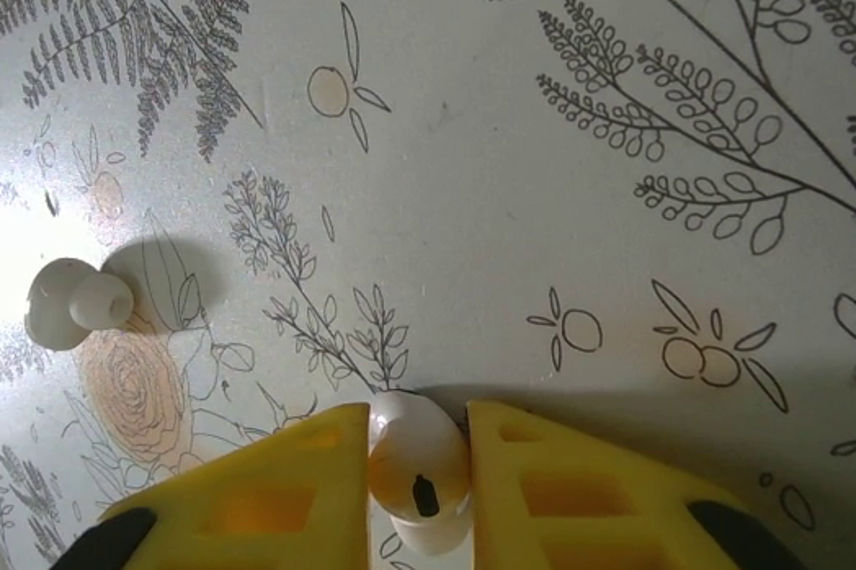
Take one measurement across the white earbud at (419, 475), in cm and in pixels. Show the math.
Actual size ≈ 2.6 cm
Opposite edges: (417, 393), (421, 552)
Size in the image = √((421 - 417)² + (552 - 393)²) = 159 px
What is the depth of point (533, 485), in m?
0.07
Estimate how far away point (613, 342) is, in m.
0.08
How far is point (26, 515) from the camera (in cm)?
18.8
